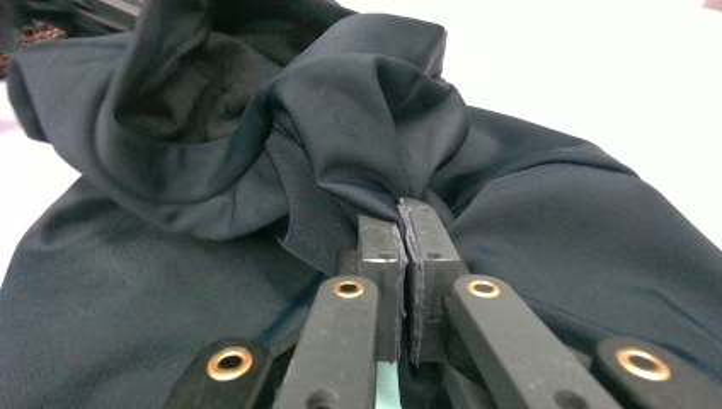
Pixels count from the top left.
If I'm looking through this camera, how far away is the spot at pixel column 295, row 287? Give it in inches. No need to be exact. 6 in.
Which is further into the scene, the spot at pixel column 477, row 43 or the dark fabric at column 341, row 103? The spot at pixel column 477, row 43.
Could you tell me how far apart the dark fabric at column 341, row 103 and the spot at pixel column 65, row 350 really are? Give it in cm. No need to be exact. 11 cm.
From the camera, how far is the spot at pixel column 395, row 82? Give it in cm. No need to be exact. 12 cm.
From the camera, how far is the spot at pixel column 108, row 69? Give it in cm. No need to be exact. 14 cm.
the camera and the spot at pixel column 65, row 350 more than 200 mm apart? No.
